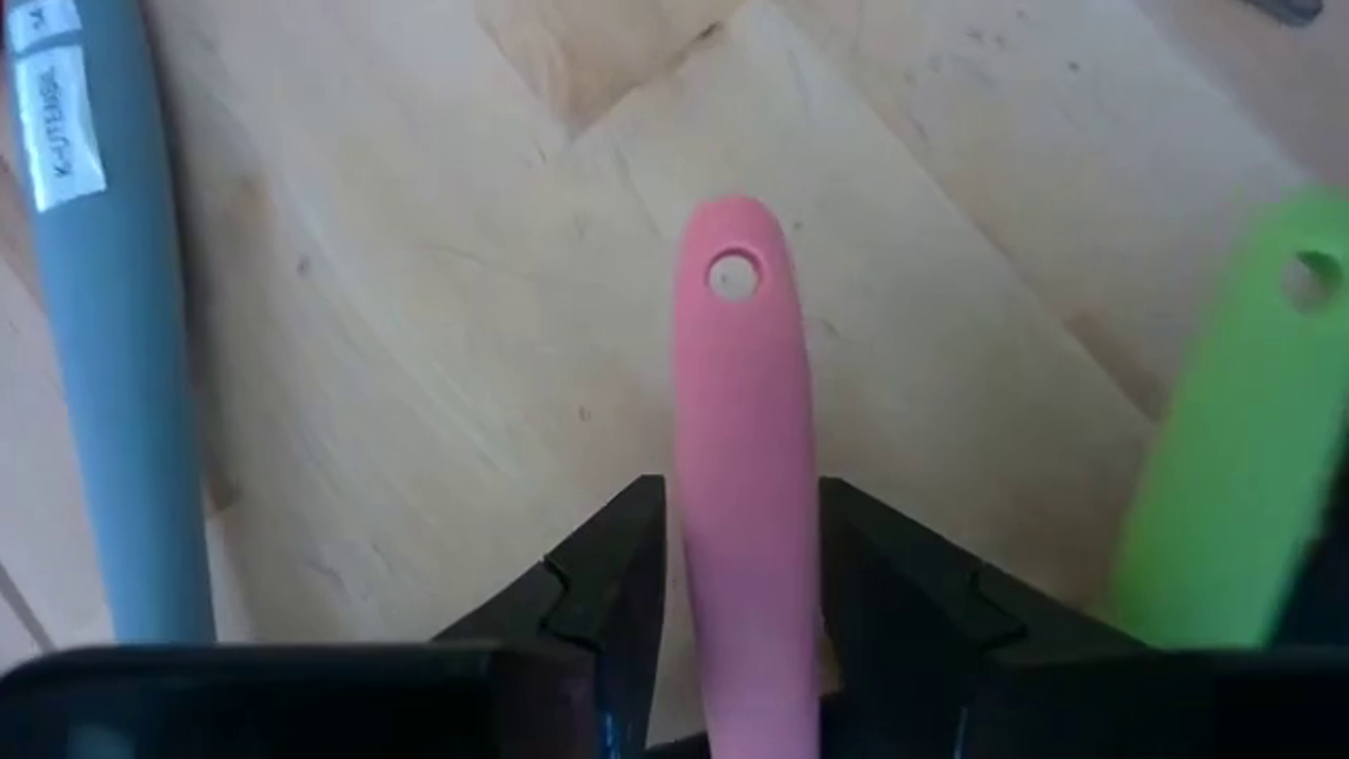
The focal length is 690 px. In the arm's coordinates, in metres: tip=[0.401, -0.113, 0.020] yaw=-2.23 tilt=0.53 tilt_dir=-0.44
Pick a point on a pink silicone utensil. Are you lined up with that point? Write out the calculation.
Pink silicone utensil: at (736, 422)
Going straight down, the gripper lands at: (743, 504)
Offset right in the image ~ -0.001 m
Offset up in the image ~ 0.011 m
Image right, in the arm's axes = (cos(yaw), sin(yaw)) = (cos(-2.23), sin(-2.23)) = (-0.612, -0.790)
Image up, in the arm's axes = (-sin(yaw), cos(yaw)) = (0.790, -0.612)
Move = offset right * image right + offset up * image up = -0.001 * (-0.612, -0.790) + 0.011 * (0.790, -0.612) = (0.009, -0.006) m
New position = tip + move = (0.401, -0.113) + (0.009, -0.006) = (0.410, -0.119) m
Distance to move = sqrt(0.009**2 + (-0.006)**2) = 0.011 m
Lined up (within 0.02 m)? 0.011 < 0.02, so yes
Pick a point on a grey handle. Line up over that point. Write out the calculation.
Grey handle: at (106, 317)
Going straight down, the gripper lands at: (743, 504)
Offset right in the image ~ -0.104 m
Offset up in the image ~ 0.030 m
Image right, in the arm's axes = (cos(yaw), sin(yaw)) = (cos(-2.23), sin(-2.23)) = (-0.612, -0.790)
Image up, in the arm's axes = (-sin(yaw), cos(yaw)) = (0.790, -0.612)
Move = offset right * image right + offset up * image up = -0.104 * (-0.612, -0.790) + 0.030 * (0.790, -0.612) = (0.087, 0.064) m
New position = tip + move = (0.401, -0.113) + (0.087, 0.064) = (0.488, -0.049) m
Distance to move = sqrt(0.087**2 + 0.064**2) = 0.108 m
Lined up already (within 0.02 m)? 0.108 >= 0.02, so no
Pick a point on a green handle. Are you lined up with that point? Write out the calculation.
Green handle: at (1236, 422)
Going straight down, the gripper lands at: (743, 504)
Offset right in the image ~ 0.054 m
Offset up in the image ~ 0.009 m
Image right, in the arm's axes = (cos(yaw), sin(yaw)) = (cos(-2.23), sin(-2.23)) = (-0.612, -0.790)
Image up, in the arm's axes = (-sin(yaw), cos(yaw)) = (0.790, -0.612)
Move = offset right * image right + offset up * image up = 0.054 * (-0.612, -0.790) + 0.009 * (0.790, -0.612) = (-0.026, -0.048) m
New position = tip + move = (0.401, -0.113) + (-0.026, -0.048) = (0.375, -0.161) m
Distance to move = sqrt((-0.026)**2 + (-0.048)**2) = 0.055 m
Lined up (within 0.02 m)? 0.055 >= 0.02, so no
